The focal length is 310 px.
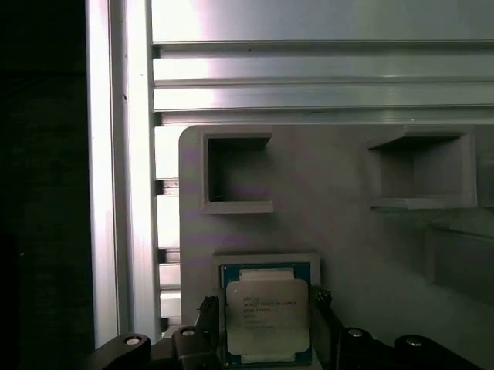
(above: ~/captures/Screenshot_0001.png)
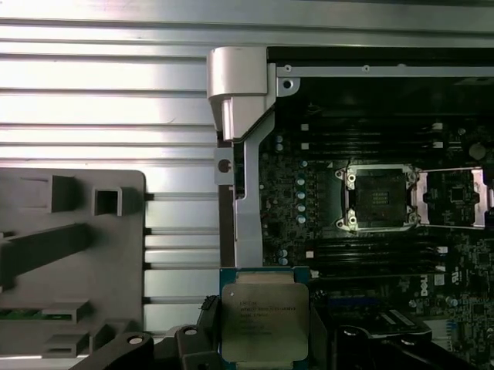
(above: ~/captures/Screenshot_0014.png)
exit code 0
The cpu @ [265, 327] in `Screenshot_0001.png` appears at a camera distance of 15.7cm.
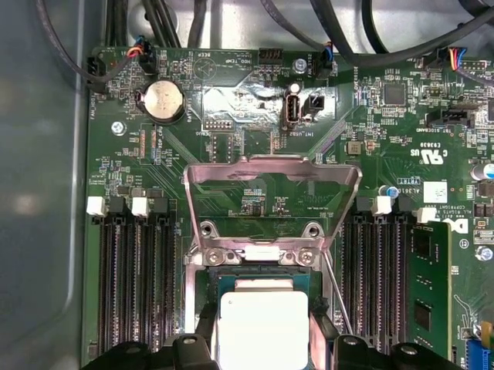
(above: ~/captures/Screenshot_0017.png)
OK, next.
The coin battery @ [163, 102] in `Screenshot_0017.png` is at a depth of 15.5cm.
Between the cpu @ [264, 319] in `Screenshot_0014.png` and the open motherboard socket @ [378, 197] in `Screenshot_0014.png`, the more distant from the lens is the open motherboard socket.
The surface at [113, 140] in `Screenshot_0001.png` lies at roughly 17.6cm from the camera.
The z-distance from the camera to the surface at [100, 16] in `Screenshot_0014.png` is 34.9cm.
